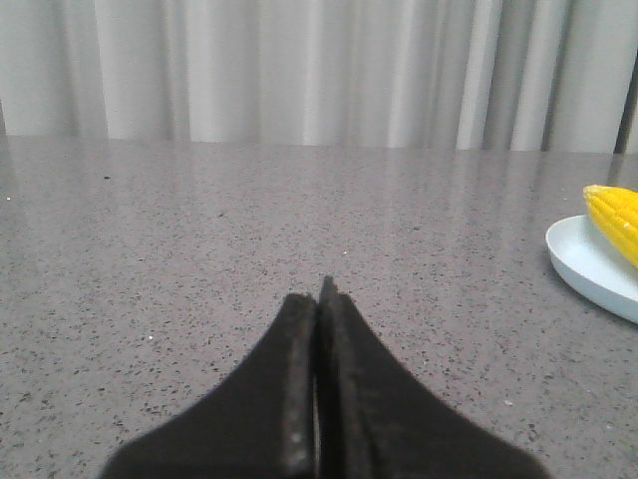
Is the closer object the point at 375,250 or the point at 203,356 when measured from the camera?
the point at 203,356

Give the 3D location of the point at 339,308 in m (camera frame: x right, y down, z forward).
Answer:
(0.004, 0.020, 0.109)

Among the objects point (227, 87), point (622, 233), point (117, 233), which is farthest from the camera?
point (227, 87)

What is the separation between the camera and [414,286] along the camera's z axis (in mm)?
340

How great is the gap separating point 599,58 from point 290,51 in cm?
45.6

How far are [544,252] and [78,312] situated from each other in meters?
0.34

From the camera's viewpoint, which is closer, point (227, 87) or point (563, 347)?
point (563, 347)

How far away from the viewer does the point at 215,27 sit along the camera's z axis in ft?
2.32

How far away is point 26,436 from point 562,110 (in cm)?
80.2

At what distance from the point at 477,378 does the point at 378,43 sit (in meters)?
0.58

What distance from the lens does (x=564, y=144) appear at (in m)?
0.79

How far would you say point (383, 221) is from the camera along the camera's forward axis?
45.8 centimetres

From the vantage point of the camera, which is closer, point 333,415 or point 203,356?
point 333,415

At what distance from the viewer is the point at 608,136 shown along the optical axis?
29.83 inches

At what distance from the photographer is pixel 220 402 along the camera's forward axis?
0.232 ft

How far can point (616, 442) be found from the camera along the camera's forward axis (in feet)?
0.70

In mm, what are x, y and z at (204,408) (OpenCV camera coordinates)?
(-16, 27, 69)

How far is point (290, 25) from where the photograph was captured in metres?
0.71

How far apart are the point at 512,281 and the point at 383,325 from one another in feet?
0.38

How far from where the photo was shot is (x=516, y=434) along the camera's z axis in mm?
218

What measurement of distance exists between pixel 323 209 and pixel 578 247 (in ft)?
0.74

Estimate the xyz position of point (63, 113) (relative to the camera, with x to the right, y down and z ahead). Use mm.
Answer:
(-400, -162, 768)

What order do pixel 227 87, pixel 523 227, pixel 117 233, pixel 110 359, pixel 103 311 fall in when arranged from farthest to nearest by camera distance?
1. pixel 227 87
2. pixel 523 227
3. pixel 117 233
4. pixel 103 311
5. pixel 110 359
